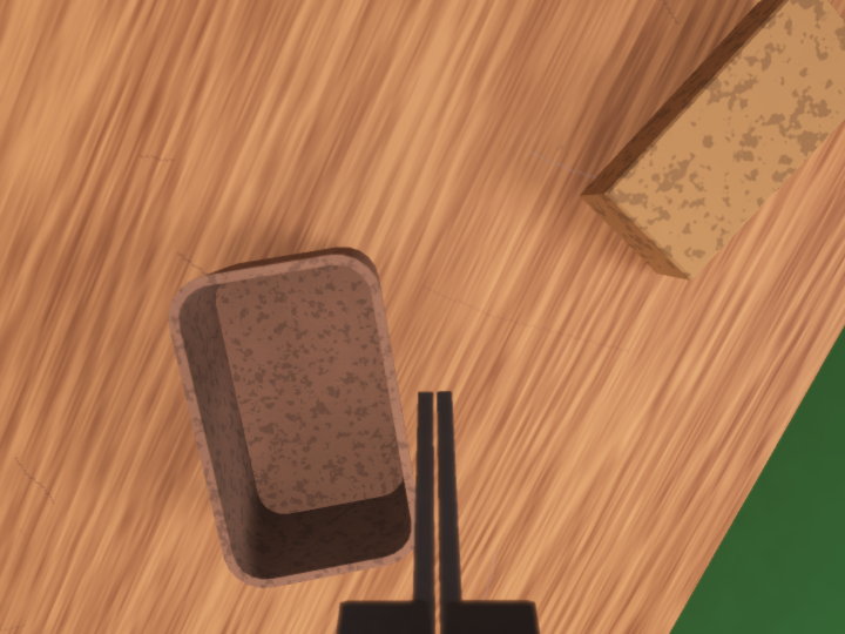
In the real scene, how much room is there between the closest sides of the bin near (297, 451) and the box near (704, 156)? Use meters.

Approx. 0.071 m

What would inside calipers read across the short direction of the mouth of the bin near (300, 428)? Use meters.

Approx. 0.050 m

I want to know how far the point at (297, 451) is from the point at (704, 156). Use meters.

Approx. 0.157 m

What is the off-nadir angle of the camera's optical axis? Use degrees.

Approx. 11°

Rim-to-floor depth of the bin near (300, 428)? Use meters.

Approx. 0.038 m

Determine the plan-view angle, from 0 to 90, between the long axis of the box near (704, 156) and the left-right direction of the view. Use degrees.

Approx. 47°

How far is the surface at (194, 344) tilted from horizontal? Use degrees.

Approx. 90°

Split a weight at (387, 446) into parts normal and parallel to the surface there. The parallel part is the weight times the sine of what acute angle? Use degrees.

Approx. 0°

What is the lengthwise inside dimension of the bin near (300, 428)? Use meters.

Approx. 0.084 m

